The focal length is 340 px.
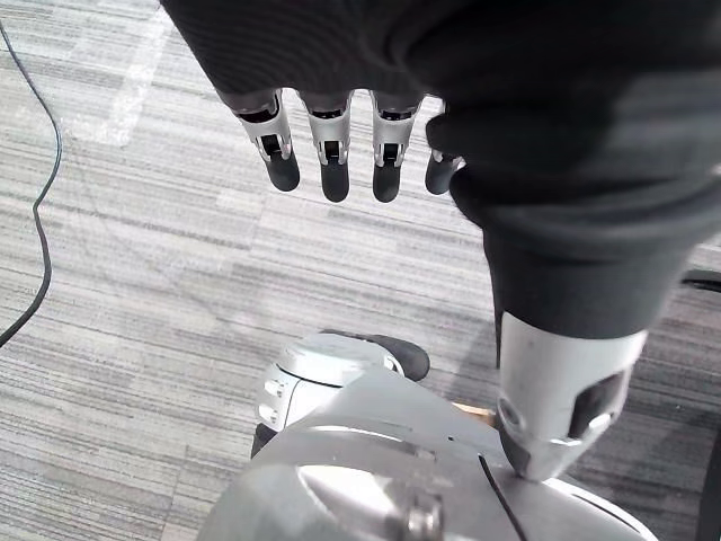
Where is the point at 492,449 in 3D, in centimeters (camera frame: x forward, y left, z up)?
(11.2, -4.0, -5.5)

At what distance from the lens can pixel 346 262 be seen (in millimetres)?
585

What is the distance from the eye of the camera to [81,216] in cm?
58.7

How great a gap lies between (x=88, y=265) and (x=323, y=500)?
68.3 centimetres

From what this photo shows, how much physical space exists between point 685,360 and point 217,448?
0.780m

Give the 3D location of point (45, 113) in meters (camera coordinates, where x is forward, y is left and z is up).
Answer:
(0.617, 0.597, 0.307)

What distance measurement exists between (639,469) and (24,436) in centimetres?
97.2

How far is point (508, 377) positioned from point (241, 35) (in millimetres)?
98

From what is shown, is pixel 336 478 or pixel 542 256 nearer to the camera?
pixel 542 256

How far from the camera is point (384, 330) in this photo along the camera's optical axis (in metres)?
0.564

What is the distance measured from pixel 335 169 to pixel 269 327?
0.419m

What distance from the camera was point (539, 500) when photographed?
0.087 m

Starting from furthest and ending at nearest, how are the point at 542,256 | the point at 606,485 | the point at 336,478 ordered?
the point at 606,485, the point at 336,478, the point at 542,256

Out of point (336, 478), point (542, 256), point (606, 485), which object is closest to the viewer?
point (542, 256)

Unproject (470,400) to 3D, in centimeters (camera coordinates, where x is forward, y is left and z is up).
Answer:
(54.7, -16.1, -19.4)

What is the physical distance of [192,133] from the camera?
623mm

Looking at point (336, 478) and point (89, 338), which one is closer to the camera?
point (336, 478)

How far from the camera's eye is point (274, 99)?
0.130 meters

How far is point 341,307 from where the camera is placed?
57.0 cm

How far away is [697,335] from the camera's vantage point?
580 mm

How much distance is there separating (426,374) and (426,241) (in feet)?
0.744

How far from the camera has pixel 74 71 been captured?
63.5cm

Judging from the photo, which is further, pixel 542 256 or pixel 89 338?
pixel 89 338
